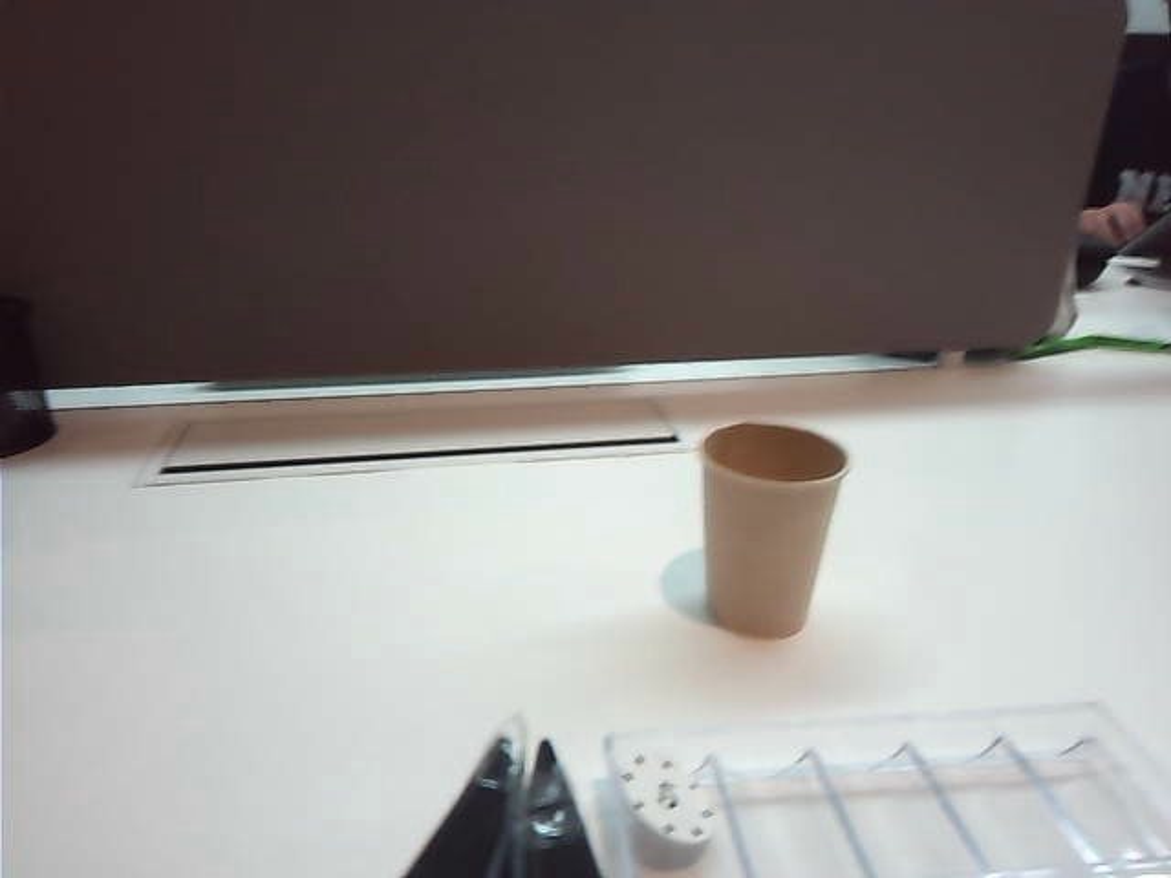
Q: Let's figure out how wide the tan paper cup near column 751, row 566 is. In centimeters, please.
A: 5.7 cm.
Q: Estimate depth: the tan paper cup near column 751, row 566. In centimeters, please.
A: 39.6 cm.
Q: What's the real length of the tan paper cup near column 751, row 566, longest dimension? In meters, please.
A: 0.108 m.
